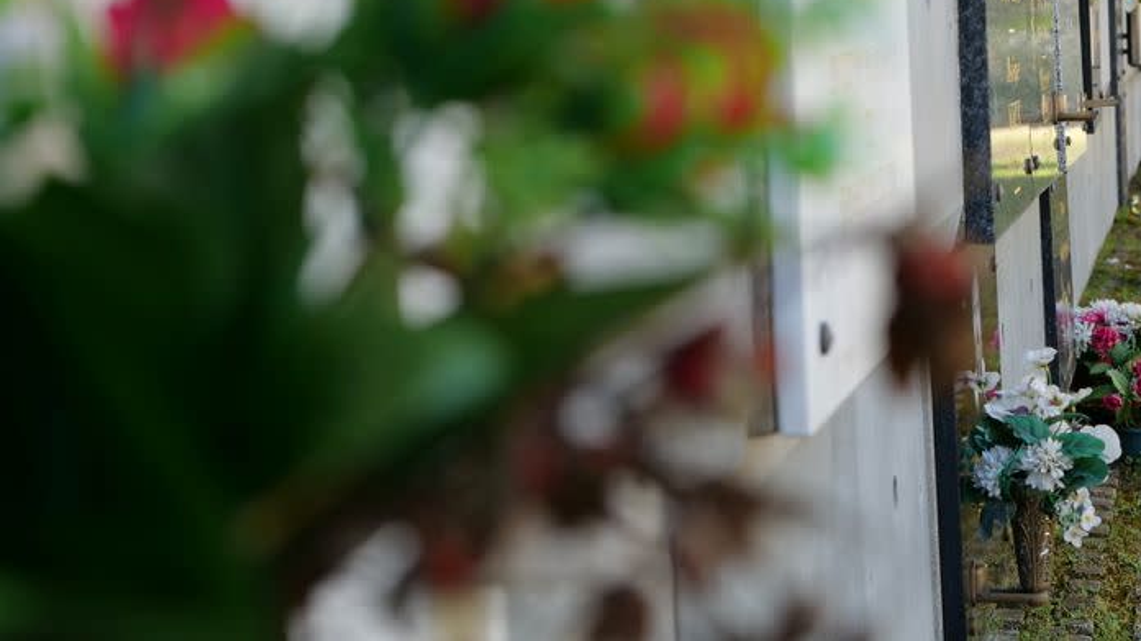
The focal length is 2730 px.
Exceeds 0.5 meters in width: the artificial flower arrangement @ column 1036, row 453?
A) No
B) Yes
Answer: A
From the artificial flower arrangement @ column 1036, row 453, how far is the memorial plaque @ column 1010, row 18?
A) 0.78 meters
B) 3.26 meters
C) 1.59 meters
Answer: A
